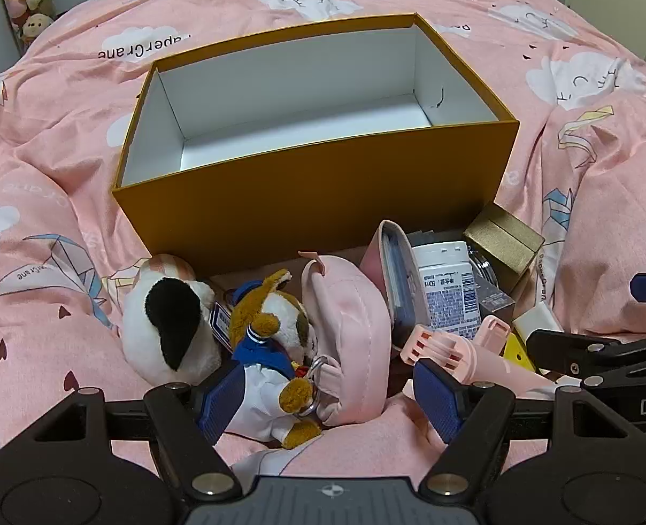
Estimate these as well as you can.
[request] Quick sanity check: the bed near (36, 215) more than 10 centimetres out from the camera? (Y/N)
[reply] Y
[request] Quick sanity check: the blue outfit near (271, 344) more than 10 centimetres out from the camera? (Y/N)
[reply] Y
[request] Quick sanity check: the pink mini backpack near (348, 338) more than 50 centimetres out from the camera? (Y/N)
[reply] N
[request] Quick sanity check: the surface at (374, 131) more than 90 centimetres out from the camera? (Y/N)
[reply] N
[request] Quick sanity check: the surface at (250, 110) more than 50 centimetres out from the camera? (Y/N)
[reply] N
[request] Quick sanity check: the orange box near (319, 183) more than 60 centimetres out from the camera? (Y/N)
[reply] N
